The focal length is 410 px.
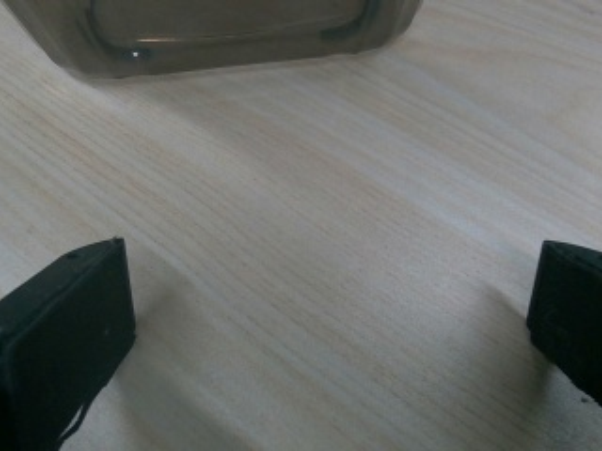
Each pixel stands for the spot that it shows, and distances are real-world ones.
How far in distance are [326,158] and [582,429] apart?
0.089 metres

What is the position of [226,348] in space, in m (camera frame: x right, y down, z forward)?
(-0.017, 0.029, 0.095)

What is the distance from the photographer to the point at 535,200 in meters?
0.115

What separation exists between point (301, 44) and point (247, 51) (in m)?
0.018

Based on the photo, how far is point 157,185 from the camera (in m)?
0.114

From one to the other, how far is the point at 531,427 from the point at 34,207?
0.441 feet

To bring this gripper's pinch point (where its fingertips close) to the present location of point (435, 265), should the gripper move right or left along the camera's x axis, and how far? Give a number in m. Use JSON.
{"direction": "right", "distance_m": 0.028}

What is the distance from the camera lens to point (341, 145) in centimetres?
12.2

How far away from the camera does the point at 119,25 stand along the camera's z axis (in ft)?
0.376

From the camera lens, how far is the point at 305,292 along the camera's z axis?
102 millimetres

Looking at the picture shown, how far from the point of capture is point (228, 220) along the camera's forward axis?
110mm

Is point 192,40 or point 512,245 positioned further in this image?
point 192,40

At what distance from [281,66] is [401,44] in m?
0.043

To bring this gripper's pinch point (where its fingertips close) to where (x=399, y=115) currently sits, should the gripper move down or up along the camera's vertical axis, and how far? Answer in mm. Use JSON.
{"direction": "up", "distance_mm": 43}

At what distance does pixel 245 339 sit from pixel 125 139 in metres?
0.070

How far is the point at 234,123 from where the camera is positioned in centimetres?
12.5

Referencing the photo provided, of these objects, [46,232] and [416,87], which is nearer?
[46,232]

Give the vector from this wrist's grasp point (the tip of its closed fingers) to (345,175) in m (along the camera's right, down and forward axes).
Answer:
(0.006, -0.023, 0.005)

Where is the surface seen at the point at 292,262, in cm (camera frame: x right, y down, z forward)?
(-0.2, 0.9, 10.5)

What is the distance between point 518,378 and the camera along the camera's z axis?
0.094m

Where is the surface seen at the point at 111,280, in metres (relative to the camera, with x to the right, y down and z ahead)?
(-0.035, 0.010, 0.074)

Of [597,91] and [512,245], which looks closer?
[512,245]

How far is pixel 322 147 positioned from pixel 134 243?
0.059 meters

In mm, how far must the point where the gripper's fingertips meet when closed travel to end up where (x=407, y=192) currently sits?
29

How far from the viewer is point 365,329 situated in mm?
98
